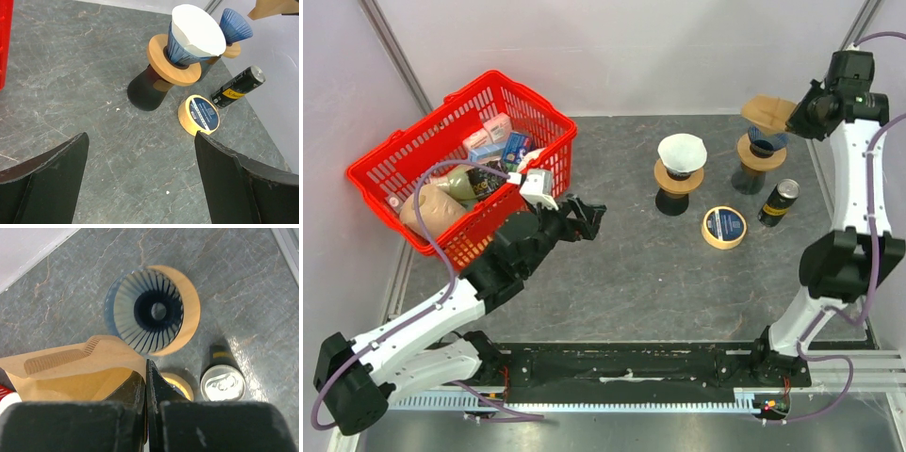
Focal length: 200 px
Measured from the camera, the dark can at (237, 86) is 54.1 centimeters away.
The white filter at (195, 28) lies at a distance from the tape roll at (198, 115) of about 23.4 centimeters.
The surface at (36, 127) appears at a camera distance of 34.9 centimeters.
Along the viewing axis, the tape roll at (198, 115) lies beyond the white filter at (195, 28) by 18.1 centimeters.
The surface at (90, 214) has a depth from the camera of 32.4 centimeters.
